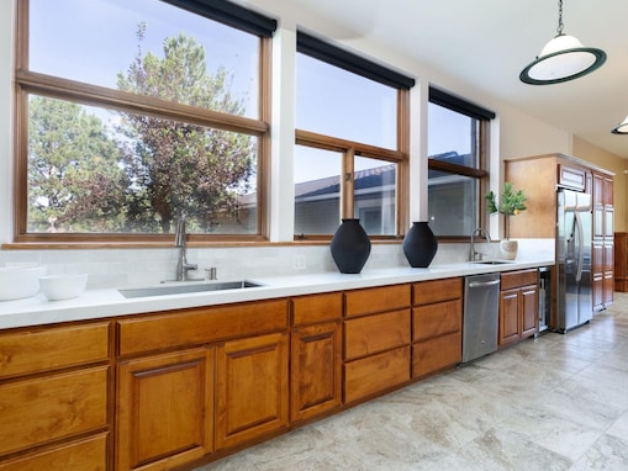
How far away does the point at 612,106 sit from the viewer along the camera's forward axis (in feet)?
16.0

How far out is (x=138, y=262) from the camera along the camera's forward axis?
7.61ft

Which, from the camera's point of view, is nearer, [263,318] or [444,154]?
[263,318]

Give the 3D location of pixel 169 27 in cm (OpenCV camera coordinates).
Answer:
(-95, -138, 264)

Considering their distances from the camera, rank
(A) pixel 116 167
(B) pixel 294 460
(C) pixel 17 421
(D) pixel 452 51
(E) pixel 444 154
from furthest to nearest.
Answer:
(E) pixel 444 154 > (D) pixel 452 51 > (A) pixel 116 167 > (B) pixel 294 460 > (C) pixel 17 421

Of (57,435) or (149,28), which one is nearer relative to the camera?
(57,435)

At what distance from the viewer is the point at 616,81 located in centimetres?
412

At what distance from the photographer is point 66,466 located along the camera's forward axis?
155 centimetres

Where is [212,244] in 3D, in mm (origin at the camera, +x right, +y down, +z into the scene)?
(-650, 62, 2536)

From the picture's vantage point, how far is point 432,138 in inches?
162

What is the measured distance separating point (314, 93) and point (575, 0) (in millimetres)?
2118

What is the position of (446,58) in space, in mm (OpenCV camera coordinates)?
(1353, -1801, 3790)

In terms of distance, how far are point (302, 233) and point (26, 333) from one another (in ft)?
6.33

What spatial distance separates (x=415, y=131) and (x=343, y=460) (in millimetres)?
3028

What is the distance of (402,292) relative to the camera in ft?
8.86

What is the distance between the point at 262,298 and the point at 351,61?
2.44 metres

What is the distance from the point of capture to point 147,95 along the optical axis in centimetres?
248

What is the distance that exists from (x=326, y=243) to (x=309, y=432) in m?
1.39

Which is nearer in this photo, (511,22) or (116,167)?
(116,167)

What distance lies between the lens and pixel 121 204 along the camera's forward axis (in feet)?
7.91

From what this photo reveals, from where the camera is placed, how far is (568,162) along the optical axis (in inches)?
175

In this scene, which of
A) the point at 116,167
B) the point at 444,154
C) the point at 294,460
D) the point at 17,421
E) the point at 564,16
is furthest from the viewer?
the point at 444,154

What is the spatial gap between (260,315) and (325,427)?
34.1 inches
